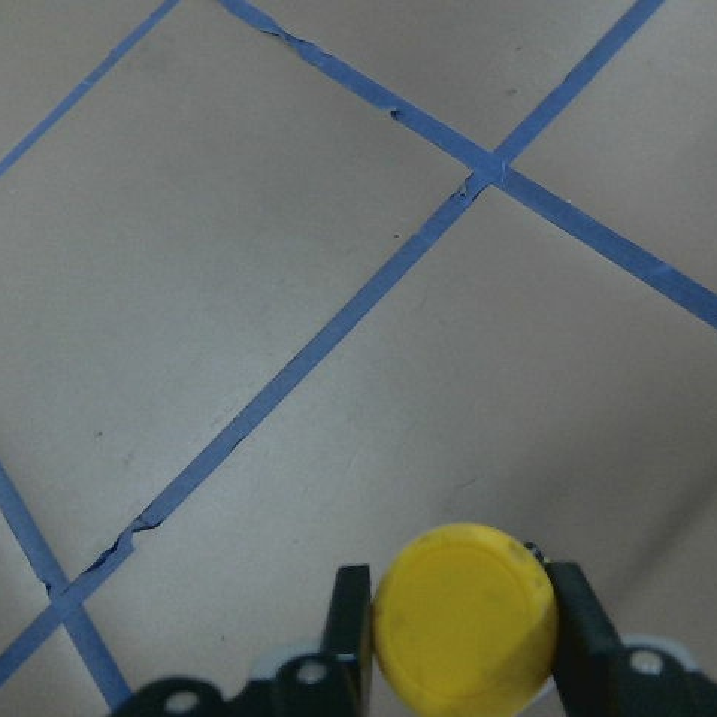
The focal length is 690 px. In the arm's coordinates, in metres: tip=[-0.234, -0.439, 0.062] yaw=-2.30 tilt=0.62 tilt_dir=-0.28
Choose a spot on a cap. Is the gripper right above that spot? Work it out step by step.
Cap: at (468, 614)
Where the gripper would land: (458, 613)
Gap right in the picture ~ 0.008 m
Gap up in the picture ~ -0.003 m
Picture right, in the arm's axes = (cos(yaw), sin(yaw)) = (cos(-2.30), sin(-2.30)) = (-0.666, -0.746)
Picture up, in the arm's axes = (-sin(yaw), cos(yaw)) = (0.746, -0.666)
Move = gap right * picture right + gap up * picture up = 0.008 * (-0.666, -0.746) + (-0.003) * (0.746, -0.666) = (-0.008, -0.004) m
Goal = tip + move = (-0.234, -0.439) + (-0.008, -0.004) = (-0.242, -0.443) m
Distance to move = sqrt((-0.008)**2 + (-0.004)**2) = 0.009 m
Lined up (within 0.02 m)? 0.009 < 0.02, so yes
